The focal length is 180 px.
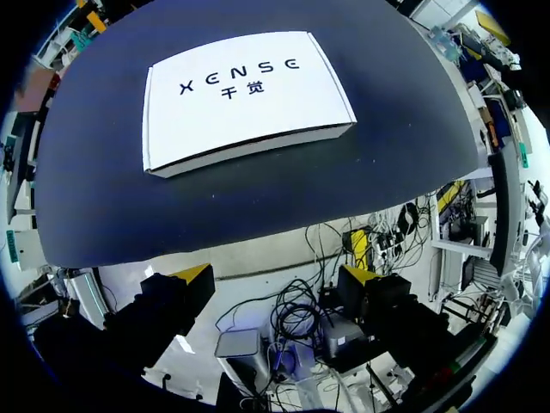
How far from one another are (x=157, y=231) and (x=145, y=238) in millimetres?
21

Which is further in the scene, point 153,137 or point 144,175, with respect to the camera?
point 144,175

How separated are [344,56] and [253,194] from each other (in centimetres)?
24.2

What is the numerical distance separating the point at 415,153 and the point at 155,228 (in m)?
0.347

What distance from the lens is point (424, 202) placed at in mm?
1025

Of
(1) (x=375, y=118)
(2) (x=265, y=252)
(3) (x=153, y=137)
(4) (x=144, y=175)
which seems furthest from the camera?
(2) (x=265, y=252)

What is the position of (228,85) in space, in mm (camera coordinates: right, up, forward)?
(-44, 106, 137)

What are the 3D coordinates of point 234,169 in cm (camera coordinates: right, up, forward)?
(-4.2, 3.3, 17.6)

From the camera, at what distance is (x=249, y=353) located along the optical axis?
23.96 inches

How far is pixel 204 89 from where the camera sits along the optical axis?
0.444ft

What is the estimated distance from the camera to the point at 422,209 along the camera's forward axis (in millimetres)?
1025

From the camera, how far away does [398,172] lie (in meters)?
0.193

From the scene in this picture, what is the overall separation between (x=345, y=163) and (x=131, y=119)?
0.278 m

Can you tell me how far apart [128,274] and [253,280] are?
830 mm

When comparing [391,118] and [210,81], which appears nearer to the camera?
[210,81]

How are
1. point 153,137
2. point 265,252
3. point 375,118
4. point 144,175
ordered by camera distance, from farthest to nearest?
point 265,252 → point 375,118 → point 144,175 → point 153,137

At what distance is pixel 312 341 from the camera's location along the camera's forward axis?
2.575ft

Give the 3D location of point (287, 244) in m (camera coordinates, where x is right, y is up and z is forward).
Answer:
(0.055, -0.214, 0.889)

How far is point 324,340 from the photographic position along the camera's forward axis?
2.324 feet

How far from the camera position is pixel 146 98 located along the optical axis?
130 millimetres

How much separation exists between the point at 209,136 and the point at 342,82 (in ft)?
0.596

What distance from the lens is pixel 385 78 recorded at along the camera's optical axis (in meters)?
0.196

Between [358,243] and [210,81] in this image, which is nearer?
[210,81]
